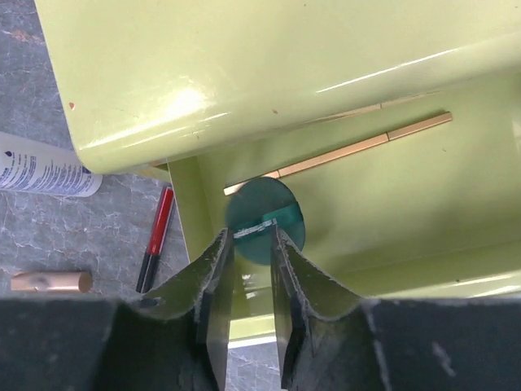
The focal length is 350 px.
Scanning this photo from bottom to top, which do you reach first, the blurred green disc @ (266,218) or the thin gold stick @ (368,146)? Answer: the blurred green disc
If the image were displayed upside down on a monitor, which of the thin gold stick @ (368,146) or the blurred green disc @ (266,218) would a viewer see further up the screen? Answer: the blurred green disc
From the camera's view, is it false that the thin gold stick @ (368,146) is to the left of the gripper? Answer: yes
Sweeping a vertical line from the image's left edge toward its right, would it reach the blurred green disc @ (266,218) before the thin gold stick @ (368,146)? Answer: yes
